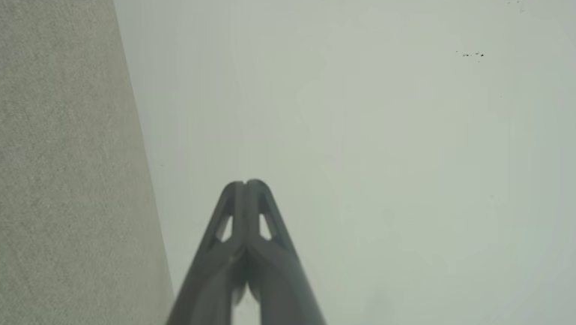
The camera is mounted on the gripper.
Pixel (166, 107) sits 25.1 in from the camera.
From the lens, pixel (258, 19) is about 22.6 in away.
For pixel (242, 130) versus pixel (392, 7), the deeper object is pixel (242, 130).
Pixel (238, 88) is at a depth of 24.8 in.
